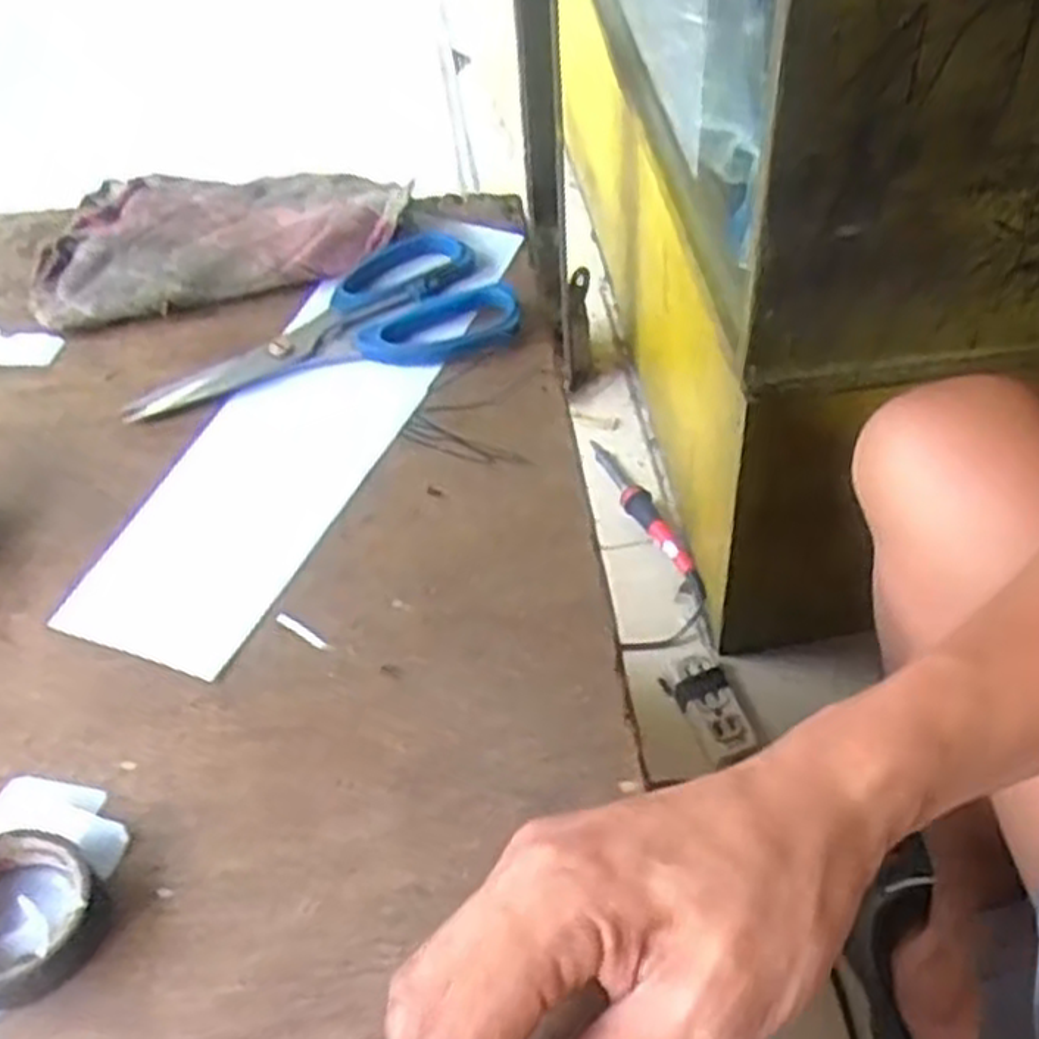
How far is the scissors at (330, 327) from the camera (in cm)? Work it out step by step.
Edge pixels: (125, 420), (513, 290)
True span across the line of sight ≈ 19.0 cm
Span in pixels = √((513 − 125)² + (420 − 290)²) = 409 px
Focal length ≈ 1040 px
Distance = focal length × true span ÷ span in pixels = 1040 × 19.0 ÷ 409 = 48.3 cm
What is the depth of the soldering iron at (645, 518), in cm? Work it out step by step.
Edge pixels: (591, 443), (703, 587)
True span across the line of sight ≈ 18.5 cm
Span in pixels = √((703 − 591)² + (587 − 443)²) = 182 px
Distance = focal length × true span ÷ span in pixels = 1040 × 18.5 ÷ 182 = 105.7 cm
